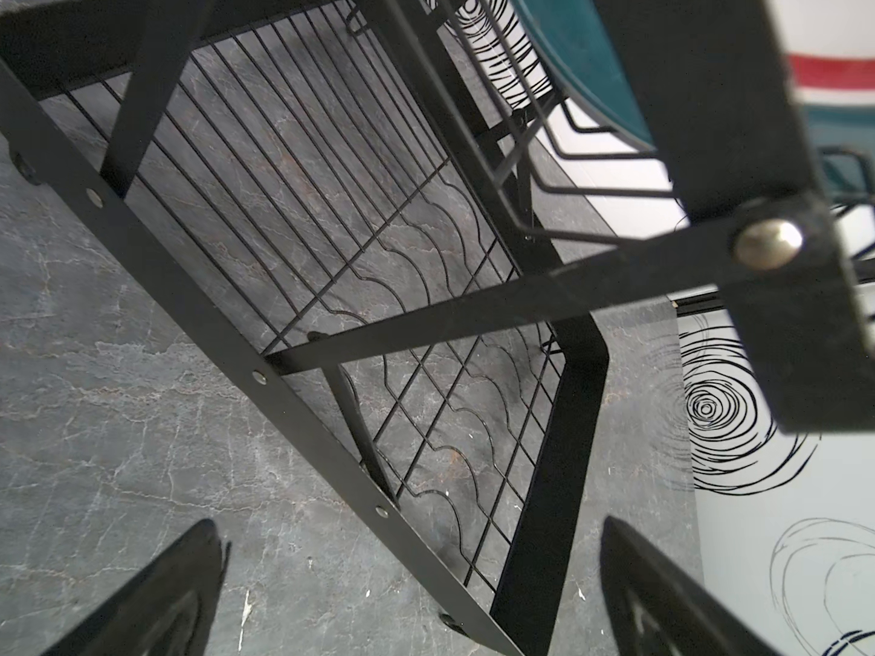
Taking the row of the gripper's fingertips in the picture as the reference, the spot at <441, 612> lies below it.
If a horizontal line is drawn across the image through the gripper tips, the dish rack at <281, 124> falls above it.
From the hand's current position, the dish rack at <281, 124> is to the left.
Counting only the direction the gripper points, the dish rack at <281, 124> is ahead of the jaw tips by 10.0 inches.
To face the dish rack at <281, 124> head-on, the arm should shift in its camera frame up.
